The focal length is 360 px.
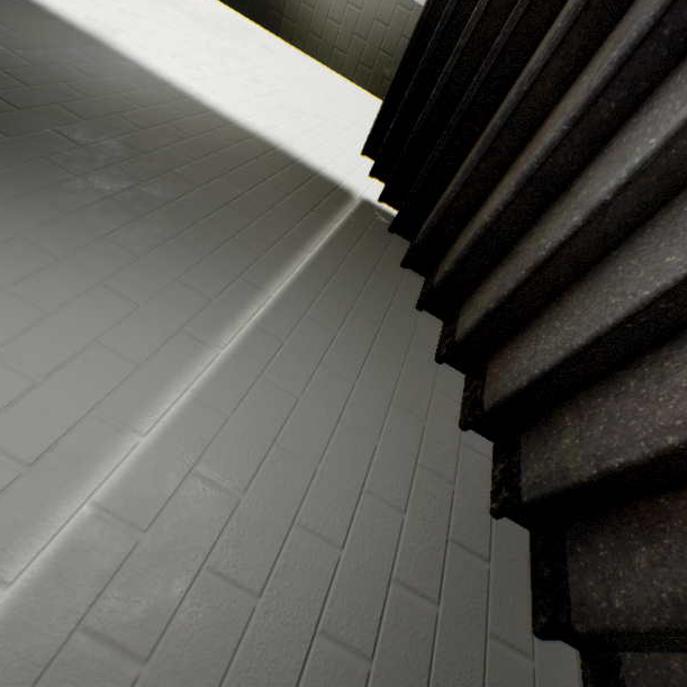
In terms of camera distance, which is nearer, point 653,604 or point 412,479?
point 653,604

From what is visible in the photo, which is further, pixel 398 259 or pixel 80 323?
pixel 398 259

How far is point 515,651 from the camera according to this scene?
108 centimetres

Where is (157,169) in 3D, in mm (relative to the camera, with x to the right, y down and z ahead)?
(-950, -891, 1826)

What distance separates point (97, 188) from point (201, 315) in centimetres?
82

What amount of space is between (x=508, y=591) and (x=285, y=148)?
2.73 meters

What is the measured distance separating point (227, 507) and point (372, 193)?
2311mm

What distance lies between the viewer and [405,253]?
228cm

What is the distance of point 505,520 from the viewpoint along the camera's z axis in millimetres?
1353

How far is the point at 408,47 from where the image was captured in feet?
8.07

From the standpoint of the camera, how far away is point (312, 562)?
1.01 meters

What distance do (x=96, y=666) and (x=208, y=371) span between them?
767 mm

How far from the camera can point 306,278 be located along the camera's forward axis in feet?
5.77

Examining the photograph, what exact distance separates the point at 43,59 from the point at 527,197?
2730mm

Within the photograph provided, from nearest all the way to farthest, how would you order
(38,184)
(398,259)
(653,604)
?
1. (653,604)
2. (38,184)
3. (398,259)

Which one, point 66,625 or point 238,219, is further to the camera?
point 238,219

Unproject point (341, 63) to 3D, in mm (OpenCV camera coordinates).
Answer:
(-30, -3241, 4179)

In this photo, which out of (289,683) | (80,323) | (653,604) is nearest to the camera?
(289,683)

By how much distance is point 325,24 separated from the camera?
400cm

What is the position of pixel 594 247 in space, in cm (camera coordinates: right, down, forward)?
(85, -33, 124)

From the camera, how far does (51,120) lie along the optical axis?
1.73 meters

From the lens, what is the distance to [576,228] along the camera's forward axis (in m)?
1.20

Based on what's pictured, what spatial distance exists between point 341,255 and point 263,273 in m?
0.51
